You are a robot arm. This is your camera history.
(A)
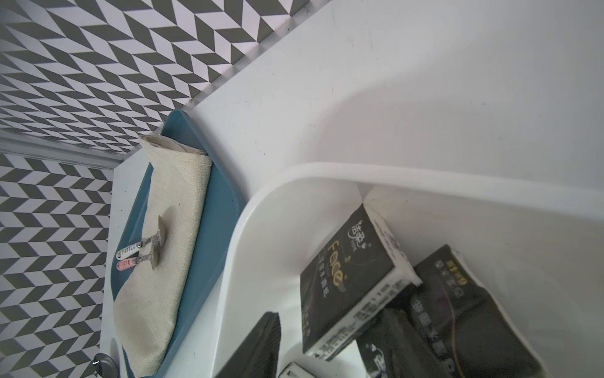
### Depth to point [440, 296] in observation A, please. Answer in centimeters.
8.5

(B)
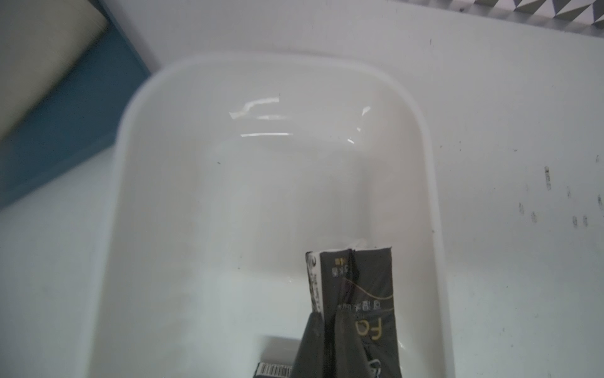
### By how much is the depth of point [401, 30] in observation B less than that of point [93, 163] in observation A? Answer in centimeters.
24.4

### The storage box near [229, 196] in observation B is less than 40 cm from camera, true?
yes

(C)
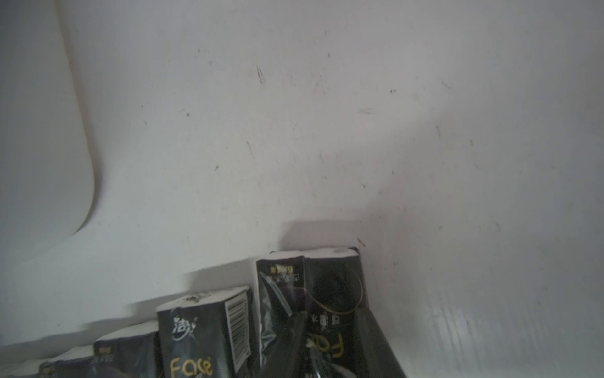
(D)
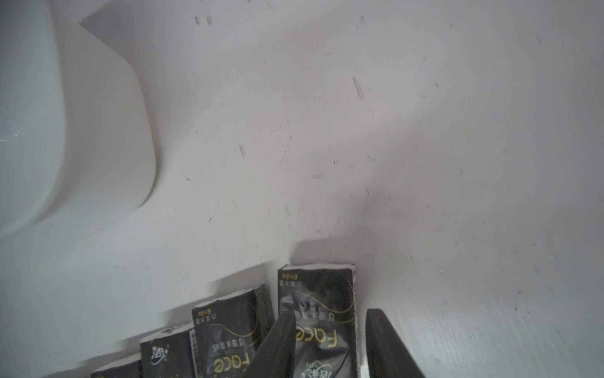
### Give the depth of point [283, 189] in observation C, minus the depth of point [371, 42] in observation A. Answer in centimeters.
-3.2

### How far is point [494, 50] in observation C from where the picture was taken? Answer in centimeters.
9.4

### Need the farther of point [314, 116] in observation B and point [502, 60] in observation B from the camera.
point [502, 60] in observation B

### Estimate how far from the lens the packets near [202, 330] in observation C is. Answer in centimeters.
9.3

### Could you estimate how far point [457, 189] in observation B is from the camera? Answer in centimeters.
18.9

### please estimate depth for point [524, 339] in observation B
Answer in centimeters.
16.9

